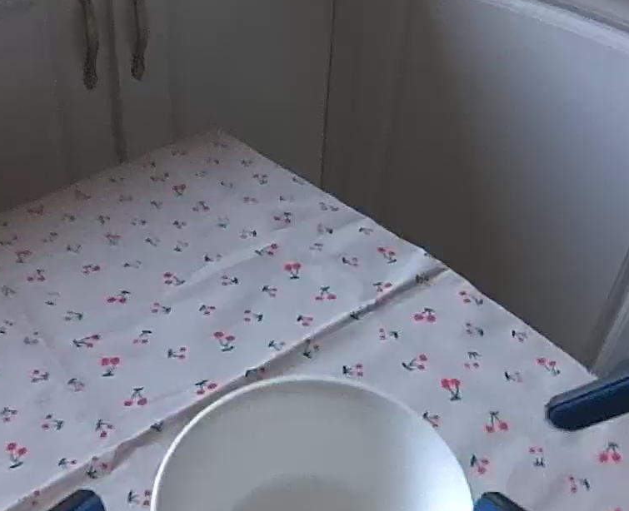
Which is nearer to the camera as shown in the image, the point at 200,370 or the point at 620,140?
the point at 200,370

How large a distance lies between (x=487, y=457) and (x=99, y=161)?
0.627m

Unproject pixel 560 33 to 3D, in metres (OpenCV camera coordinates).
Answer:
(0.302, -0.284, 0.697)

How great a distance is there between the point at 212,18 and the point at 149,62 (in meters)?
0.108

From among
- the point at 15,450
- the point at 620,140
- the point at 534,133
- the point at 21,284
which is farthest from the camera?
the point at 534,133

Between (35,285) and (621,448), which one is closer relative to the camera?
(621,448)

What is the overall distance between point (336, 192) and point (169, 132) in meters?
0.375

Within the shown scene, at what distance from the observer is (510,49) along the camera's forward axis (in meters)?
0.759

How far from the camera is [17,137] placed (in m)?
0.666

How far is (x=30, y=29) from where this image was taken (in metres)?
0.616

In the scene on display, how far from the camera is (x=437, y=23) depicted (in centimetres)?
82.2

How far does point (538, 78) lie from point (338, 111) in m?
0.382

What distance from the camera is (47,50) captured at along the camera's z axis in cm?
64.3

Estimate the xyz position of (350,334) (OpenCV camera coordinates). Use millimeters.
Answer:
(23, 51, 405)

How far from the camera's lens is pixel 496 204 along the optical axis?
2.874 feet

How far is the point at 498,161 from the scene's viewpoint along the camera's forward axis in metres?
0.844

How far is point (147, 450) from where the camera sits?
318mm

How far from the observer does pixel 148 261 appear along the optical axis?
459 millimetres

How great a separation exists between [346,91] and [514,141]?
12.29 inches

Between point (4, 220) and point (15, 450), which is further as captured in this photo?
point (4, 220)

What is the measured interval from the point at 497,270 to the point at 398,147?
247 mm

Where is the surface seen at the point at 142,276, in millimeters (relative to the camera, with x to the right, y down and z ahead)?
(-126, 14, 443)

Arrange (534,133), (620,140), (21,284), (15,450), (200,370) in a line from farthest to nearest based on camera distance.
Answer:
(534,133)
(620,140)
(21,284)
(200,370)
(15,450)
